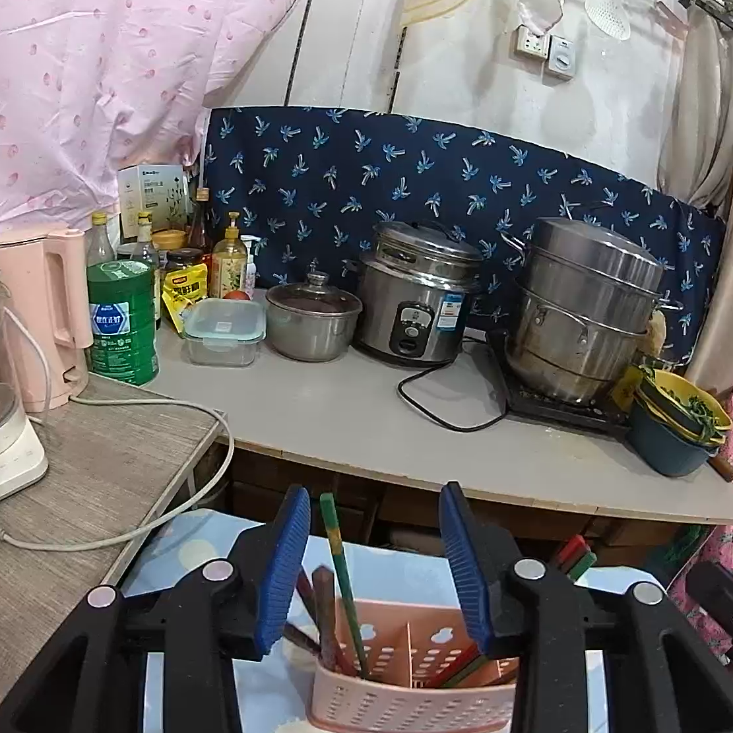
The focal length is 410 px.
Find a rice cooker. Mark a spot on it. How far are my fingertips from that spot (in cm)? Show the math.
Where the fingertips would meet: at (372, 492), depth ≈ 13.1 cm
Rice cooker: at (417, 290), depth ≈ 72.6 cm
Ahead = object depth - fingertip depth = 72.6 - 13.1 = 59.5 cm
Right of the fingertips ≈ 8.1 cm
Down from the fingertips ≈ -21.0 cm
Distance = √(ahead² + right² + down²) = √(59.5² + 8.1² + (-21.0)²) = 63.6 cm
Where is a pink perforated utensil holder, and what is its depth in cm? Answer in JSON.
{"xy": [413, 641], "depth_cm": 26.3}
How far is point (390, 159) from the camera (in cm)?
85.8
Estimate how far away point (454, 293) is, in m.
0.742
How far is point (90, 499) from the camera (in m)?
0.339
